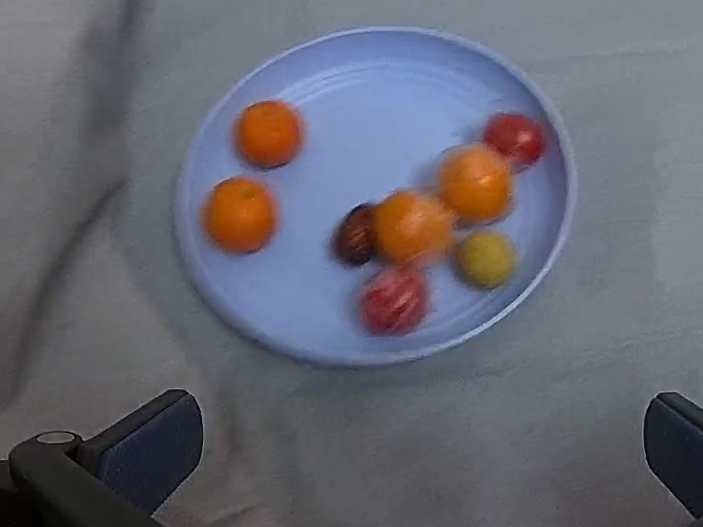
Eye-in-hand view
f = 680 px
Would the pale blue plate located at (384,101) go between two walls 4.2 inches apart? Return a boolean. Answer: false
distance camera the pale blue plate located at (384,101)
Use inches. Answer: approximately 14.6 inches
